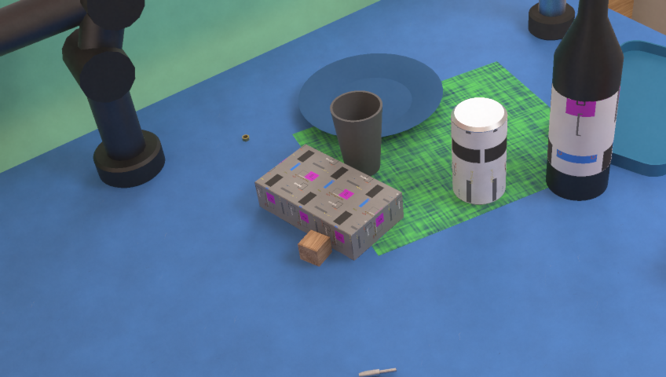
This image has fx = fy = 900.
range to the cup located at 359,133 (mm) ... 1120
range to the plate located at 381,76 (mm) ... 1340
range to point 536,67 (mm) ... 1324
range to the plug located at 375,372 (mm) ... 933
range to the can located at 479,150 (mm) ... 1053
range to point 272,170 (mm) ... 1141
farther target (point 155,9, point 658,125) ... point 155,9
depth at point 397,195 (mm) ... 1081
